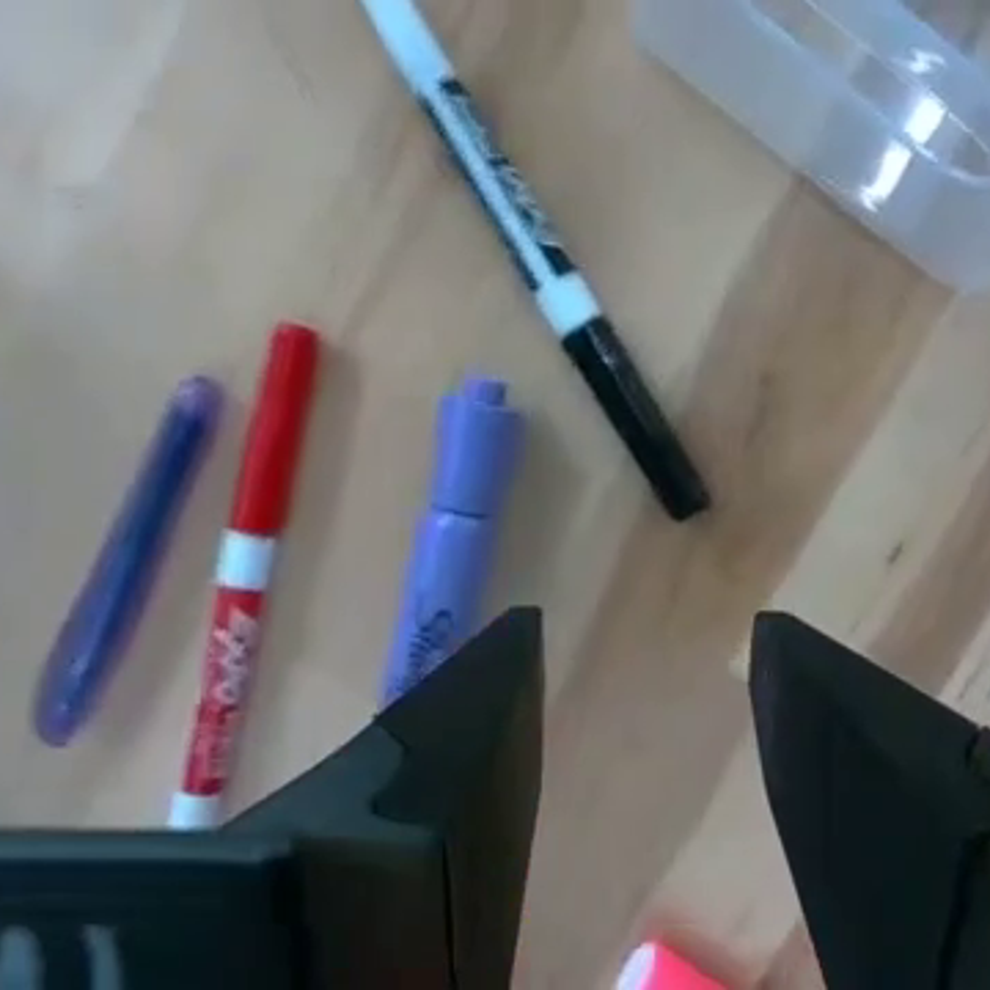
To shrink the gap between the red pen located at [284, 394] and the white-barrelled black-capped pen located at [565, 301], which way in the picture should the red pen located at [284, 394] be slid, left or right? right
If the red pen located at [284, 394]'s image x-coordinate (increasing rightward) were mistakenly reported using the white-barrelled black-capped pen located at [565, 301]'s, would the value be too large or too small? too large
